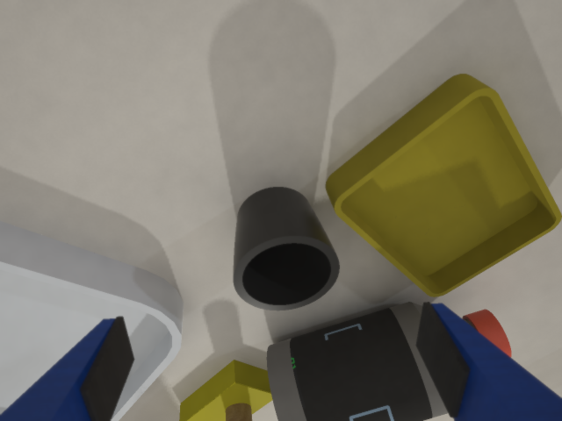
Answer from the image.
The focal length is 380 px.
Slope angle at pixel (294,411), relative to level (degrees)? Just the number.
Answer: 49
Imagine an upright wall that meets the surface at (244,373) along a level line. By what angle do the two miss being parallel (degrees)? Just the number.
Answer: 0
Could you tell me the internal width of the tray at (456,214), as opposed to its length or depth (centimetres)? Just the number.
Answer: 7.4
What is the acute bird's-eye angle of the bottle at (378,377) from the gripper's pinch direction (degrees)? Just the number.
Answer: 16
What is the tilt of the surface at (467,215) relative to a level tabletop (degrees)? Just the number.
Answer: 0
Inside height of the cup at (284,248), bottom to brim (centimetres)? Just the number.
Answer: 3.5
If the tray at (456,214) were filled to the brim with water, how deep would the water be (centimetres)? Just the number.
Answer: 1.4
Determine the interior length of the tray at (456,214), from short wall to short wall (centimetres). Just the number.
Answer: 10.1
